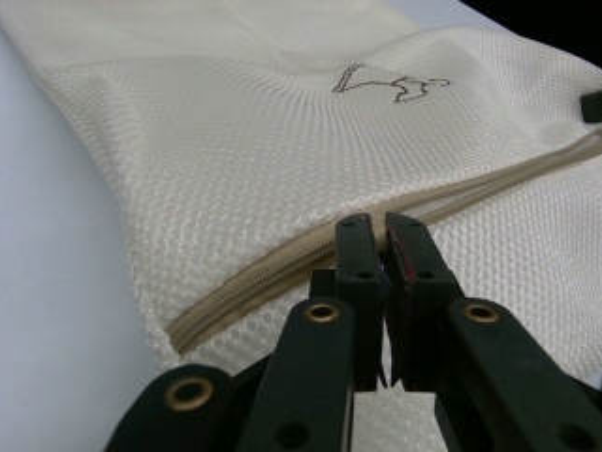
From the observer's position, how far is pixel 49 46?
300 mm

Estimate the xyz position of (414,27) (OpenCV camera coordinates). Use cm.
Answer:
(13.2, -22.9, 46.0)

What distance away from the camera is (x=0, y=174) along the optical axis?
0.224 meters

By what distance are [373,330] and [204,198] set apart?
4.21 inches

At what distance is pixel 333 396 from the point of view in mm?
54

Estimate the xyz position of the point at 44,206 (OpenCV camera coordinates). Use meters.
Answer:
(-0.128, -0.010, 0.215)

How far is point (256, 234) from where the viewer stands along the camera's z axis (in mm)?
145

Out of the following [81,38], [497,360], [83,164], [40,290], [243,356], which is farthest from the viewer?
[81,38]

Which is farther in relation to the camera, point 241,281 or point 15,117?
point 15,117

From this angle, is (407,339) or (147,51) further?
(147,51)

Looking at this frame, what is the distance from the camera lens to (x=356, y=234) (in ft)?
0.345

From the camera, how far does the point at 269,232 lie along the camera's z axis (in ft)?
0.476

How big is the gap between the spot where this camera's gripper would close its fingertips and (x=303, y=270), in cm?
3.5

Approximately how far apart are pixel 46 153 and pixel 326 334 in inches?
9.10

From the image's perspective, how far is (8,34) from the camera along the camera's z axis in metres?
0.300

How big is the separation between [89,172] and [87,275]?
68mm

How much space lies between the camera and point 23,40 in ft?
0.977

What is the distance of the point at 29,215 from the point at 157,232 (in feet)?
0.320

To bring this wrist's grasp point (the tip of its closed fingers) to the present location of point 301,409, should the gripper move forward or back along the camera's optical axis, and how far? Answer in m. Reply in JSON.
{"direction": "back", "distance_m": 0.060}

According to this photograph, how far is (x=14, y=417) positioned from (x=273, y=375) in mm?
143

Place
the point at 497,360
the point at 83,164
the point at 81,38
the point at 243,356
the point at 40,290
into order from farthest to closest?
1. the point at 81,38
2. the point at 83,164
3. the point at 40,290
4. the point at 243,356
5. the point at 497,360

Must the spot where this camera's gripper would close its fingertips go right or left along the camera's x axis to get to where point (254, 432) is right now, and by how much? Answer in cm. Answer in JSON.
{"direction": "left", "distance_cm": 2.5}

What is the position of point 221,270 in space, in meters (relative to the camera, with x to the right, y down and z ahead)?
(-0.026, 0.015, 0.138)

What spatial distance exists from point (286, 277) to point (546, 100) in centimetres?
26.4

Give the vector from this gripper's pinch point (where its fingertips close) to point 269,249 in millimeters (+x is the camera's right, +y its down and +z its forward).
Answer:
(-30, 1, 31)

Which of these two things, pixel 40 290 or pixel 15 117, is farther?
pixel 15 117

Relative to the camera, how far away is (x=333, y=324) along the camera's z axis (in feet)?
0.229
